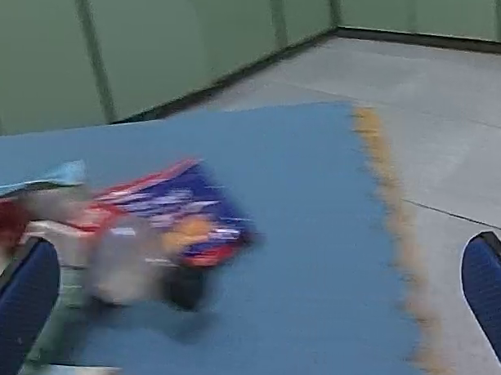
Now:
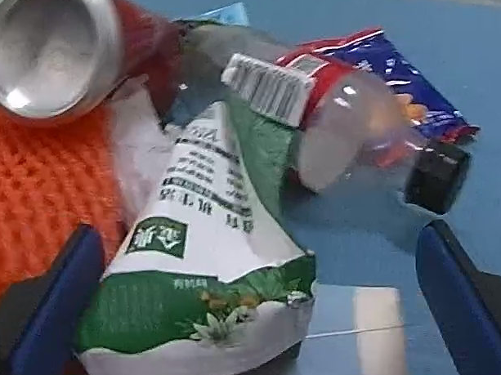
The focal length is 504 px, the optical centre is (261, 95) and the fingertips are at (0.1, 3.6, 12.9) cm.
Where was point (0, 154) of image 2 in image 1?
out of view
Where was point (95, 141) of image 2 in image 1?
out of view
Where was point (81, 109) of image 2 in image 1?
out of view
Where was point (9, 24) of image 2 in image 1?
out of view
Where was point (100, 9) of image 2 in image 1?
out of view
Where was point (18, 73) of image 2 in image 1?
out of view
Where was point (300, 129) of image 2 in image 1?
[87, 267]
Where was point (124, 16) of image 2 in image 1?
out of view
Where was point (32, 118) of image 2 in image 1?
out of view
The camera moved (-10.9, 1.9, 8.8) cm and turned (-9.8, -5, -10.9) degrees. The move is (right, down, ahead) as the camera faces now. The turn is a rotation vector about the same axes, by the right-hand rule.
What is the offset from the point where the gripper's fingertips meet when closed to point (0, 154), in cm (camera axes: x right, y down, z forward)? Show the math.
Match in image 1: out of view, so can't triangulate
Depth by eye ≈ 14.7 cm
Right of the camera ≈ -8.5 cm
Down from the camera ≈ 1.9 cm
From the fingertips = (right, down, depth) − fingertips = (-8.5, 1.9, 14.7) − (0.1, 3.6, 12.9) = (-8.6, -1.7, 1.8) cm
If I closed now, would that point be between the fingertips? no
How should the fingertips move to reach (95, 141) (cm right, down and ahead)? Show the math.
Match in image 1: out of view, so can't triangulate
Depth by eye ≈ 16.3 cm
Right of the camera ≈ -5.6 cm
Down from the camera ≈ 1.6 cm
From the fingertips = (right, down, depth) − fingertips = (-5.6, 1.6, 16.3) − (0.1, 3.6, 12.9) = (-5.7, -2.0, 3.4) cm
If I closed now, would that point be between the fingertips? no
